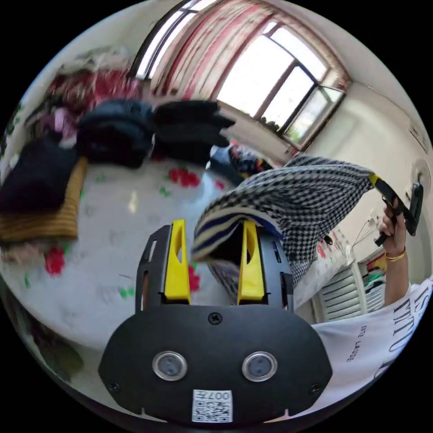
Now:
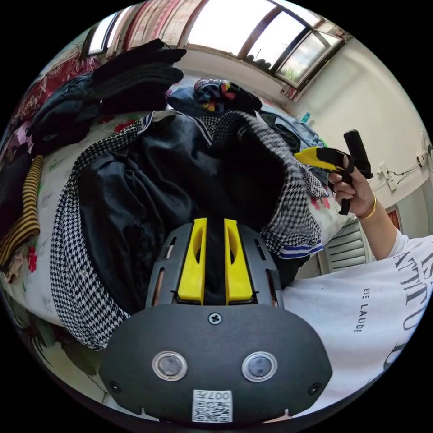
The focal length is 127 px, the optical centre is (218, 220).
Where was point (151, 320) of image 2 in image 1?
on the gripper
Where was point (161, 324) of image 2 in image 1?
on the gripper
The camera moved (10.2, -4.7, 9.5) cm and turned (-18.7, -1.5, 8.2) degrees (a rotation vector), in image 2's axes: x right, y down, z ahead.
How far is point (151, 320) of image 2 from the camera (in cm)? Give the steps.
In image 1: it moves with the camera, so can't triangulate
Depth by eye ≈ 4.2 cm
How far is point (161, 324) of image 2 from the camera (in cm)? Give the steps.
In image 1: it moves with the camera, so can't triangulate
Depth by eye ≈ 4.1 cm
